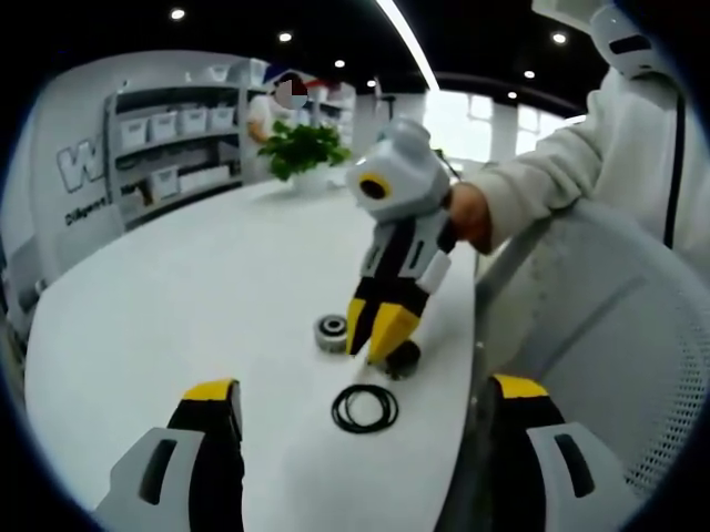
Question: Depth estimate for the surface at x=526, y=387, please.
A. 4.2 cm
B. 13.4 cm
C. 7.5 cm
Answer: C

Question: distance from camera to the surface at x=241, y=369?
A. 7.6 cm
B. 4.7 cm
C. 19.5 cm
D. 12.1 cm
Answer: C

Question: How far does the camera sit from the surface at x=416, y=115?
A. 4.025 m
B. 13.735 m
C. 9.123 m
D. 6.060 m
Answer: A

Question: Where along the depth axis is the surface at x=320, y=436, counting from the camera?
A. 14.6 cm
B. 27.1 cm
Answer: A

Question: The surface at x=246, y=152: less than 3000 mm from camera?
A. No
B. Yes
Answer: B

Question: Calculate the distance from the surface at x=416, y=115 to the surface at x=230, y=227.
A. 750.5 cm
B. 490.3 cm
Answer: B

